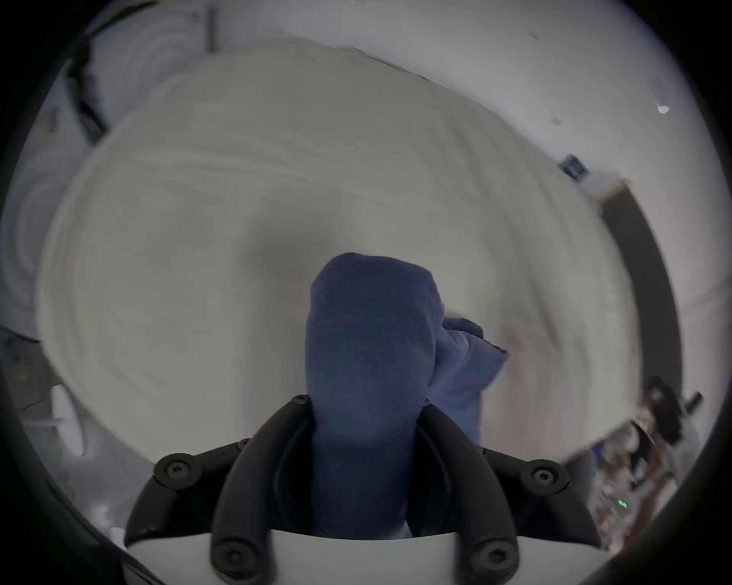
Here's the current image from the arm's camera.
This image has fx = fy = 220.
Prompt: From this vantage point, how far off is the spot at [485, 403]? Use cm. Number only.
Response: 20.6

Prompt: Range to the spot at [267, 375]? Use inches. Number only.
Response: 6.5

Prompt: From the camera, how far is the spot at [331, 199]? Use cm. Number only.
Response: 22.5

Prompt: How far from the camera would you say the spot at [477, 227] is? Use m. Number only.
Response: 0.274

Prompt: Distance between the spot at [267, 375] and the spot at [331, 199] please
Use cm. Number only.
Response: 19.1

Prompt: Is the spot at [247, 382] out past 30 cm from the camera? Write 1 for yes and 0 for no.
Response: 0

